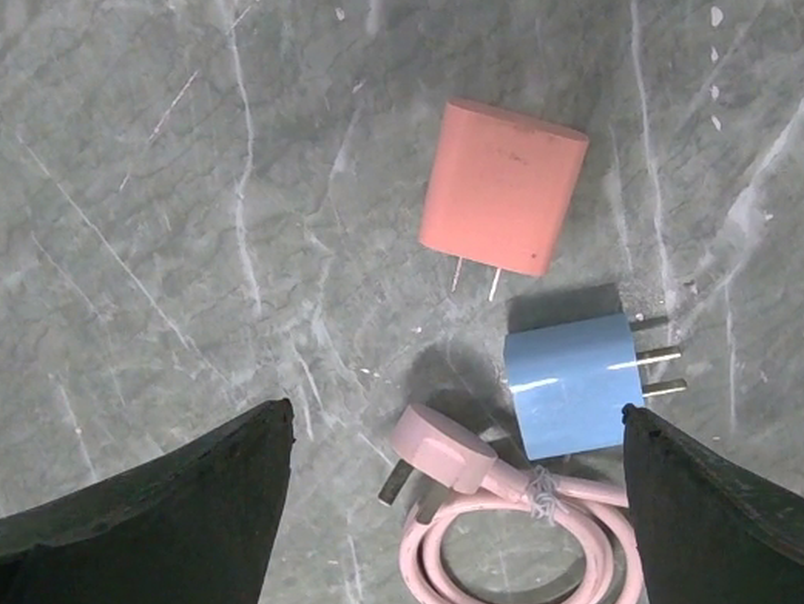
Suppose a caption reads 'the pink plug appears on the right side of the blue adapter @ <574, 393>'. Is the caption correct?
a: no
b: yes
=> a
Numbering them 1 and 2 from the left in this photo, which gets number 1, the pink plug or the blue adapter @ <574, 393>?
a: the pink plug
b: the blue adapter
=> a
